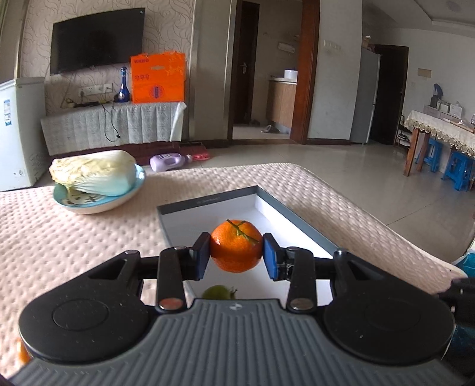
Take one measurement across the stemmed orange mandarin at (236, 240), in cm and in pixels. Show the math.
Actual size ≈ 3.6 cm
Opposite edges: (236, 219), (236, 273)
Apparent size = 273 - 219 = 54 px
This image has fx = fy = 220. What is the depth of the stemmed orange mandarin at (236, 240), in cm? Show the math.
Depth = focal length × actual size / apparent size = 220 × 3.6 / 54 = 14.7 cm
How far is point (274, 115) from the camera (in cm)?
338.3
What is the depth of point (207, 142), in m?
2.19
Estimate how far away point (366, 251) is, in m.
0.29
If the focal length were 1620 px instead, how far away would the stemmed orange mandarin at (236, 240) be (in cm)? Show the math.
Depth = focal length × actual size / apparent size = 1620 × 3.6 / 54 = 108.0 cm
